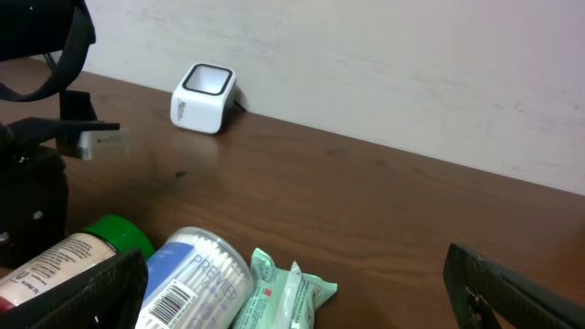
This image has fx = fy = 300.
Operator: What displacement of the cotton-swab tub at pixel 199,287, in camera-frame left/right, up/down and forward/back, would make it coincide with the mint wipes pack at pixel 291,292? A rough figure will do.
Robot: Right by 59 mm, down by 25 mm, forward by 50 mm.
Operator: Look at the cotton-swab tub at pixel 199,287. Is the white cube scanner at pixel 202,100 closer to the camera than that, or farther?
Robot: Farther.
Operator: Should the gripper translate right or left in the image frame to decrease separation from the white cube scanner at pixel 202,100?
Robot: Left.
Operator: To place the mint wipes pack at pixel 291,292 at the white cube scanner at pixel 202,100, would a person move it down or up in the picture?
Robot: Up.
